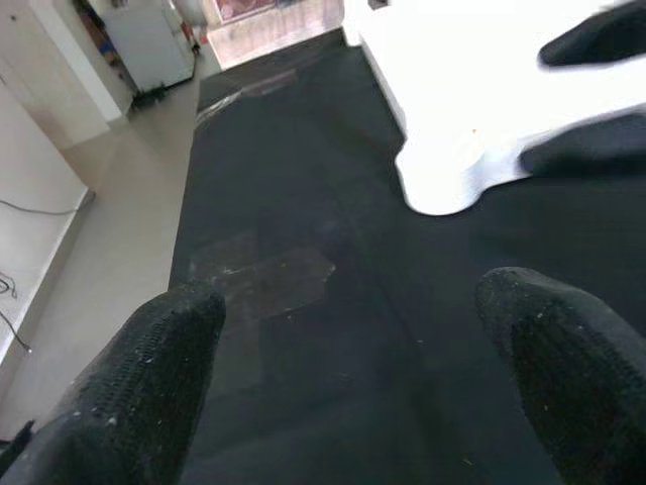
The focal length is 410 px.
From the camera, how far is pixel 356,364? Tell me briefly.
About 9.5 in.
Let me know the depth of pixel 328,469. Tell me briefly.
8.0 in.
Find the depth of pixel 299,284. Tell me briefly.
Its depth is about 11.9 in.
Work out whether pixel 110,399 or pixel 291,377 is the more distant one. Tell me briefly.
Farther: pixel 291,377
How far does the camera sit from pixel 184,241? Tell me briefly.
The depth is 15.5 in.
